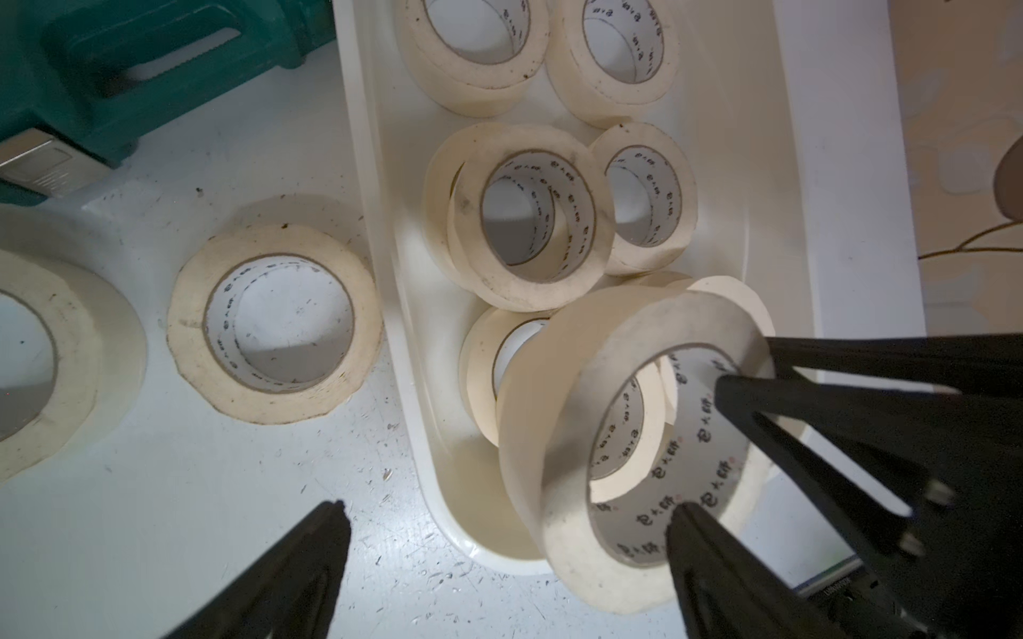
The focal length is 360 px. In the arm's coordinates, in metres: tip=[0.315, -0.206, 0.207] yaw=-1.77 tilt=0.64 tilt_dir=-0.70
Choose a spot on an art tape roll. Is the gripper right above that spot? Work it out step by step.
Art tape roll: at (243, 256)
Where the gripper would land: (426, 408)
Error right in the image ≈ -0.112 m
Error up in the image ≈ 0.095 m
Image right, in the arm's axes = (cos(yaw), sin(yaw)) = (cos(-1.77), sin(-1.77)) = (-0.198, -0.980)
Image up, in the arm's axes = (-sin(yaw), cos(yaw)) = (0.980, -0.198)
Move = error right · image right + error up · image up = -0.112 · (-0.198, -0.980) + 0.095 · (0.980, -0.198) = (0.115, 0.091) m
Target = tip + move = (0.315, -0.206) + (0.115, 0.091) = (0.430, -0.115) m
Distance to move = √(0.115² + 0.091²) = 0.147 m
Lined up (within 0.02 m)? 0.147 ≥ 0.02, so no
